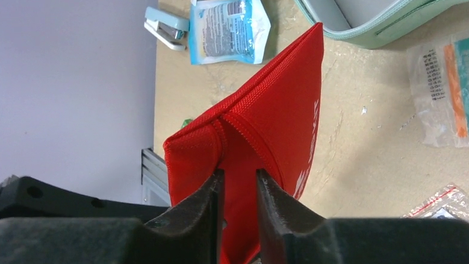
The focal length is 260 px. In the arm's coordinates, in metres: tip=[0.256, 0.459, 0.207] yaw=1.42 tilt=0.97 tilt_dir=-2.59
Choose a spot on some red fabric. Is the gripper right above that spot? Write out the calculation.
Red fabric: at (254, 133)
Going straight down, the gripper lands at: (240, 173)
Gap right in the image ≈ 0.014 m
Gap up in the image ≈ 0.024 m
Image right, in the arm's axes = (cos(yaw), sin(yaw)) = (cos(1.42), sin(1.42)) = (0.150, 0.989)
Image up, in the arm's axes = (-sin(yaw), cos(yaw)) = (-0.989, 0.150)
Move = gap right × image right + gap up × image up = 0.014 × (0.150, 0.989) + 0.024 × (-0.989, 0.150) = (-0.022, 0.017) m
Goal = tip + move = (0.256, 0.459) + (-0.022, 0.017) = (0.234, 0.476) m
Length of the move = √((-0.022)² + 0.017²) = 0.028 m
Lined up (within 0.02 m)? 0.028 ≥ 0.02, so no
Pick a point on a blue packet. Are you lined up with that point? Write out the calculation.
Blue packet: at (229, 22)
Going straight down, the gripper lands at: (240, 173)
Gap right in the image ≈ -0.171 m
Gap up in the image ≈ 0.135 m
Image right, in the arm's axes = (cos(yaw), sin(yaw)) = (cos(1.42), sin(1.42)) = (0.150, 0.989)
Image up, in the arm's axes = (-sin(yaw), cos(yaw)) = (-0.989, 0.150)
Move = gap right × image right + gap up × image up = -0.171 × (0.150, 0.989) + 0.135 × (-0.989, 0.150) = (-0.159, -0.149) m
Goal = tip + move = (0.256, 0.459) + (-0.159, -0.149) = (0.097, 0.310) m
Length of the move = √((-0.159)² + (-0.149)²) = 0.218 m
Lined up (within 0.02 m)? 0.218 ≥ 0.02, so no
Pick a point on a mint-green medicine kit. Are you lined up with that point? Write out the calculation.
Mint-green medicine kit: at (355, 29)
Going straight down, the gripper lands at: (240, 173)
Gap right in the image ≈ 0.020 m
Gap up in the image ≈ 0.090 m
Image right, in the arm's axes = (cos(yaw), sin(yaw)) = (cos(1.42), sin(1.42)) = (0.150, 0.989)
Image up, in the arm's axes = (-sin(yaw), cos(yaw)) = (-0.989, 0.150)
Move = gap right × image right + gap up × image up = 0.020 × (0.150, 0.989) + 0.090 × (-0.989, 0.150) = (-0.086, 0.033) m
Goal = tip + move = (0.256, 0.459) + (-0.086, 0.033) = (0.170, 0.492) m
Length of the move = √((-0.086)² + 0.033²) = 0.092 m
Lined up (within 0.02 m)? 0.092 ≥ 0.02, so no
